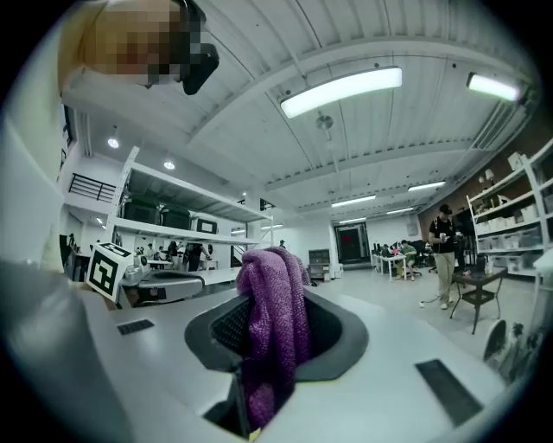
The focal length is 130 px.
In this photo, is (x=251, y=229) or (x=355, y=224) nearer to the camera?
(x=251, y=229)

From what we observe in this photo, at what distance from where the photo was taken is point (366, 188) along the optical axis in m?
3.392

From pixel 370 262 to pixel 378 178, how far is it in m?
5.250

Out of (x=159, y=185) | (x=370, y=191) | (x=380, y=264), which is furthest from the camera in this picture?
(x=380, y=264)

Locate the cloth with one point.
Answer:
(272, 325)

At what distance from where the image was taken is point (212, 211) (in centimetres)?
176.7

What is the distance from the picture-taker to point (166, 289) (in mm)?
146

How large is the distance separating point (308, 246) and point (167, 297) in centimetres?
542.1

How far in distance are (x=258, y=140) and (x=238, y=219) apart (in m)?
1.355

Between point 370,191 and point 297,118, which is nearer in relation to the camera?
point 297,118

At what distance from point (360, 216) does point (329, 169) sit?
366.1 cm

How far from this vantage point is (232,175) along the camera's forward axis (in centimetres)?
231.0

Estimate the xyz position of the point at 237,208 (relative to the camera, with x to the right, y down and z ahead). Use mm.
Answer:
(-550, -163, 1697)

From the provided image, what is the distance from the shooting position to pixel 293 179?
2.819 metres

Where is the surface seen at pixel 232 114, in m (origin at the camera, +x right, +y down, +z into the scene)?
(-0.583, -1.369, 1.352)

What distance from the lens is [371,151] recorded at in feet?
6.581

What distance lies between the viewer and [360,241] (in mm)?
6457

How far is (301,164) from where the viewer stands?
249.0cm
